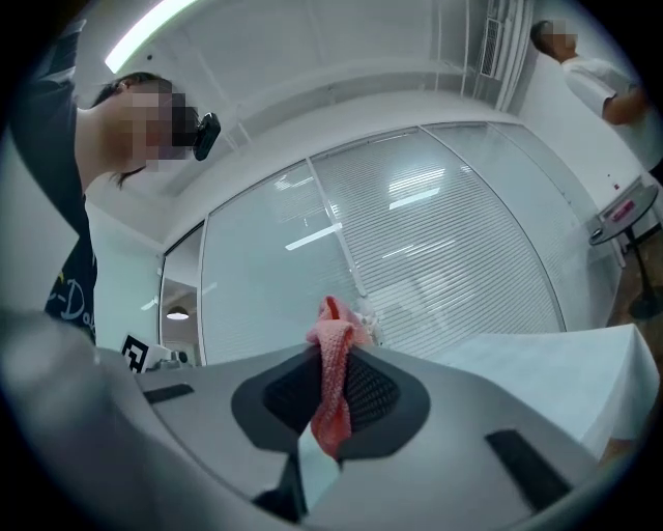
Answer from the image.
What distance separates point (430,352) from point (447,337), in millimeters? approximately 99mm
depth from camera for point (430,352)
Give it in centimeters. approximately 56.4cm
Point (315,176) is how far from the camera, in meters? approximately 1.084m
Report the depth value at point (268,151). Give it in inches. approximately 55.9in
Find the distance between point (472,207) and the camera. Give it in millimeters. approximately 734mm
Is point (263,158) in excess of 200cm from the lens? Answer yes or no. no
